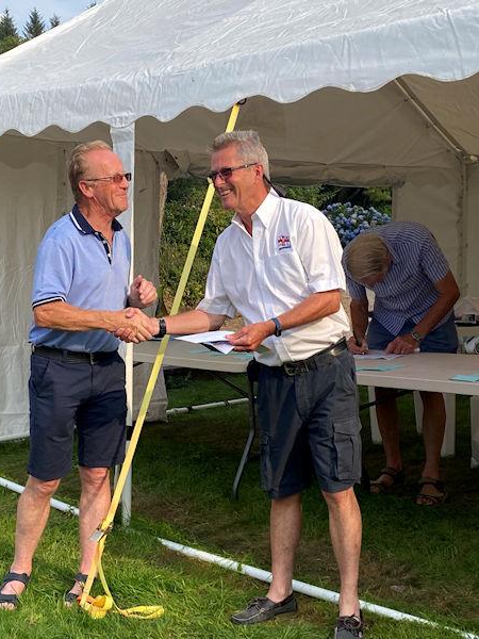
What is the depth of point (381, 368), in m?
4.285
